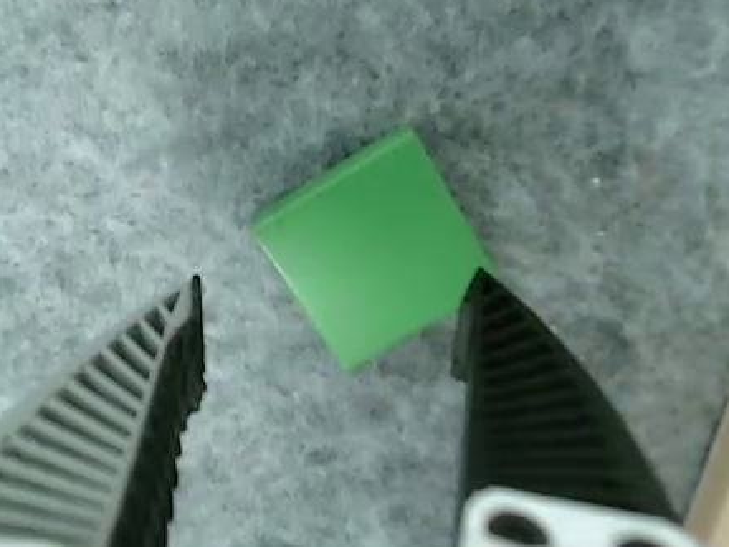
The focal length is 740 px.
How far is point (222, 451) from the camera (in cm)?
16.1
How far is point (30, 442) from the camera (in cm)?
8.8
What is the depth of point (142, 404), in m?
0.094
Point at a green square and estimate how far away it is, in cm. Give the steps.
Location: (369, 242)
Opposite edges: (296, 298), (455, 202)
Span in the image = sqrt((455 - 296)**2 + (298 - 202)**2) = 186 px
Physical span ~ 3.5 cm
Distance = focal length * physical span / span in the image = 740 * 3.5 / 186 = 13.9 cm
